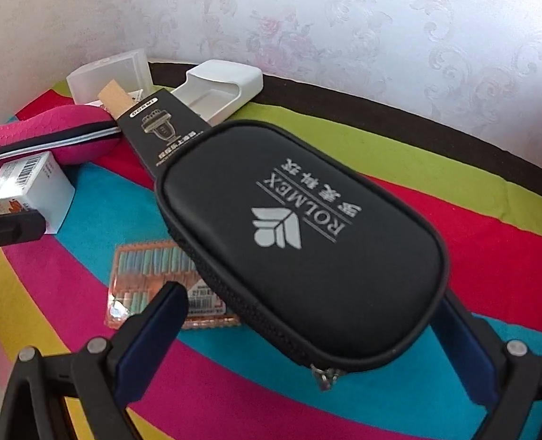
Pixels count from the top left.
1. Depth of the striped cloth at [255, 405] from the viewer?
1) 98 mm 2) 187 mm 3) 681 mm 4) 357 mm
1
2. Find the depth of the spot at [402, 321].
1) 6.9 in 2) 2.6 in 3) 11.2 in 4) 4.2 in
2
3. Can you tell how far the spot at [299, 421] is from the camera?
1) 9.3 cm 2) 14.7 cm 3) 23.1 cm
1
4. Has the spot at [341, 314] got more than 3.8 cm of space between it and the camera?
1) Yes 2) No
1
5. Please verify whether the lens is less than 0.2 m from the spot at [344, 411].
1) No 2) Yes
2
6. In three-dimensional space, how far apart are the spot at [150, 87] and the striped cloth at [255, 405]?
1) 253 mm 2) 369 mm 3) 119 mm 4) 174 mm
1
